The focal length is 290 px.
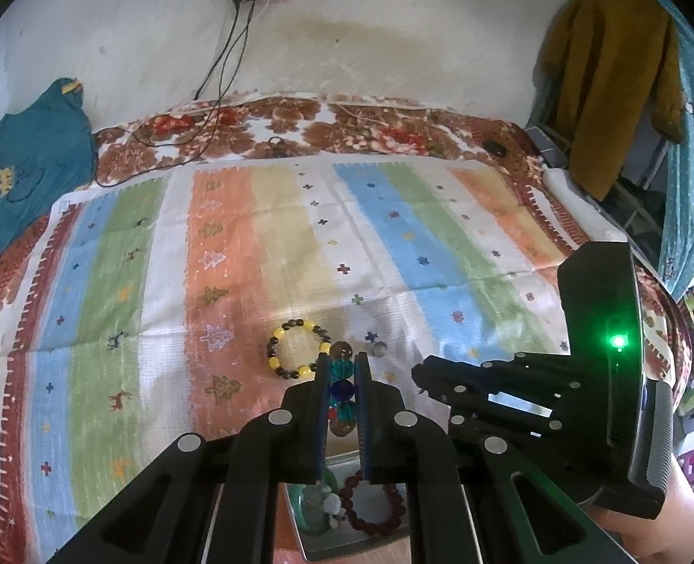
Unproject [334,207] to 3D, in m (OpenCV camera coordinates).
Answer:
(-0.022, -0.138, 0.533)

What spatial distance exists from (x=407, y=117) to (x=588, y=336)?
0.96 meters

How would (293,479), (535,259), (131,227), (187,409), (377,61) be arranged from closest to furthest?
(293,479)
(187,409)
(131,227)
(535,259)
(377,61)

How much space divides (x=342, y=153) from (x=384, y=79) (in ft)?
1.33

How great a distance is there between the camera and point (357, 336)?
1.193 feet

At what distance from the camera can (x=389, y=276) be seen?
43.8 cm

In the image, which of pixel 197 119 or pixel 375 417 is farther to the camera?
pixel 197 119

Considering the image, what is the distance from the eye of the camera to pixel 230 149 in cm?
63.4

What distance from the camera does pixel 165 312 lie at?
0.33 meters

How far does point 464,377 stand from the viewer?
0.16 meters

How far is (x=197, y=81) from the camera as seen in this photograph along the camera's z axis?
654 mm

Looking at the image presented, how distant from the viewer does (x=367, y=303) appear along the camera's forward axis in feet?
1.30

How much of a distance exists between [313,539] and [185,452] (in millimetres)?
245

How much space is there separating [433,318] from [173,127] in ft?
2.75

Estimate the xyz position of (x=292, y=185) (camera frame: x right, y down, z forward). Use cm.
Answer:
(-10.8, -19.5, 56.2)

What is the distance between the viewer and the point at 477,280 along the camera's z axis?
47.2 centimetres

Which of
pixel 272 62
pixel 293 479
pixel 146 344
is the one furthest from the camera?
pixel 272 62

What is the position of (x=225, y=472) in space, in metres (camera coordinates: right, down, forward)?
(-0.032, 0.051, 0.061)

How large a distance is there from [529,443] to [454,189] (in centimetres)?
69.0

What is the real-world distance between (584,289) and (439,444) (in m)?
0.06

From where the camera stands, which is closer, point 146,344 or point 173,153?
point 146,344

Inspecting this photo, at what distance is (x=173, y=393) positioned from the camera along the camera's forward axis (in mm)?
270

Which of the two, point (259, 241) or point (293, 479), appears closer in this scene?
point (293, 479)
